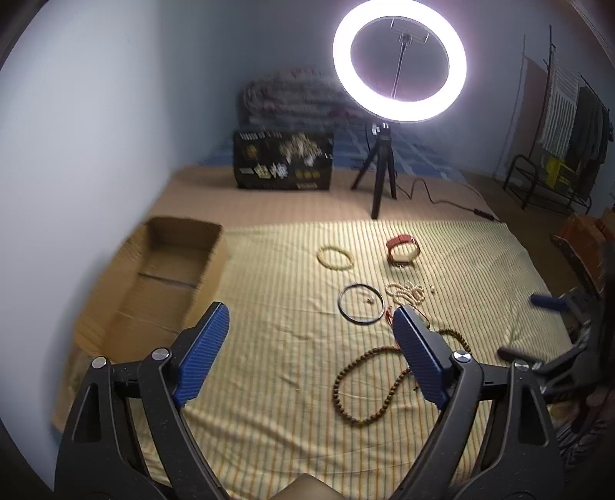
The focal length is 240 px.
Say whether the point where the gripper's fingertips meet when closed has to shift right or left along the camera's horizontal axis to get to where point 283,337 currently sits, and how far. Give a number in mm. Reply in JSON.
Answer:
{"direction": "left", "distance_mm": 32}

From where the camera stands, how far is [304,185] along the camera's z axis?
556 mm

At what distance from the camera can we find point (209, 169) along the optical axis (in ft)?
2.093

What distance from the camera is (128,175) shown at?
1.327 feet

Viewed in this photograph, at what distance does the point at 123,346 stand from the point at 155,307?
0.083 metres

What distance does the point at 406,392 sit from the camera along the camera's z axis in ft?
0.747

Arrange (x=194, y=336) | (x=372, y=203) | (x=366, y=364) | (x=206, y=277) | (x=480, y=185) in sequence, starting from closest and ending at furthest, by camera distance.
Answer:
(x=194, y=336) → (x=366, y=364) → (x=206, y=277) → (x=372, y=203) → (x=480, y=185)

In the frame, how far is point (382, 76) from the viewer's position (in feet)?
1.160

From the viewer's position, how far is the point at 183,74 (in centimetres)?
51.6

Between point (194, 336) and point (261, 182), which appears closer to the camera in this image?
point (194, 336)

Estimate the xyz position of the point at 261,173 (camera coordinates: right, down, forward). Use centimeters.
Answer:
(-11.0, -16.2, 53.4)

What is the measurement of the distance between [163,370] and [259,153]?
1.706 ft

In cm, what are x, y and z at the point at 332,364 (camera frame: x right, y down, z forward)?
(2.9, 14.8, 26.0)

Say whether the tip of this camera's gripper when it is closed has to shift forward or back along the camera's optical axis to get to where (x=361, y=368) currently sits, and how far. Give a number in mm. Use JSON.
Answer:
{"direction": "forward", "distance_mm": 125}

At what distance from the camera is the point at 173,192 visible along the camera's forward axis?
544 mm

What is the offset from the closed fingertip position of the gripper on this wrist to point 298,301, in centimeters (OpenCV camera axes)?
(-1.4, 4.8, 19.9)

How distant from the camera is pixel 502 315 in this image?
29.7cm

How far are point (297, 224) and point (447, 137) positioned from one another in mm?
1759

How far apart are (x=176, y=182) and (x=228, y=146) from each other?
0.383 metres

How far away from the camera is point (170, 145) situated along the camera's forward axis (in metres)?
0.554

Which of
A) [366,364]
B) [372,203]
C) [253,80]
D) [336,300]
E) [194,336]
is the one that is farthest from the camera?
[253,80]

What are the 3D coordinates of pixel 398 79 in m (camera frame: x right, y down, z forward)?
(0.171, -0.310, 0.347)

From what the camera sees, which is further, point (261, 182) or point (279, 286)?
point (261, 182)

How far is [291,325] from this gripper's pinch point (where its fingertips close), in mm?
186

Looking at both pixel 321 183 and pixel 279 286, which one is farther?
pixel 321 183

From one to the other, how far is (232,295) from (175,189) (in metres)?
0.399

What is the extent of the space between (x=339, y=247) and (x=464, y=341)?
264 millimetres
